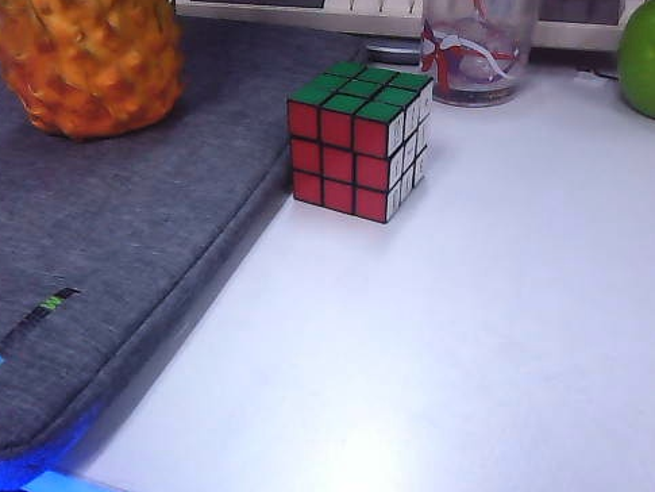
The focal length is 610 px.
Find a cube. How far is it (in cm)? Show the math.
Pixel: (359, 123)
Edges: (345, 213), (365, 67)
Apparent size = sqrt((365 - 345)^2 + (213 - 67)^2) = 147 px
Real size: about 7.7 cm
Distance = focal length * real size / apparent size = 610 * 7.7 / 147 = 32.0 cm
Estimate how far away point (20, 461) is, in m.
0.192
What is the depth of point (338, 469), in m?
0.212
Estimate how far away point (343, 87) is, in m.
0.314
